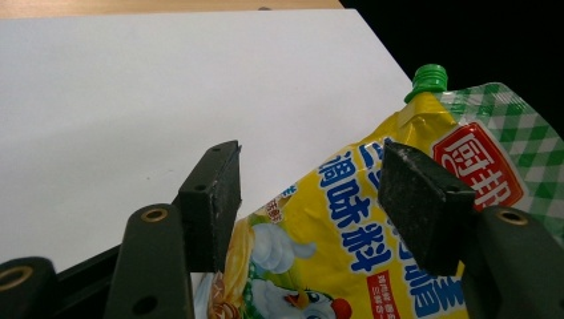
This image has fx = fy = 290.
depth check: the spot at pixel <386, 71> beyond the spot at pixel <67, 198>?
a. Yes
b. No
a
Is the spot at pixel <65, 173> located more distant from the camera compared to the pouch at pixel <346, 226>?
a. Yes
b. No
a
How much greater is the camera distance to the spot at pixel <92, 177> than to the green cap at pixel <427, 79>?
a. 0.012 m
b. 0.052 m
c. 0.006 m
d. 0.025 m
b
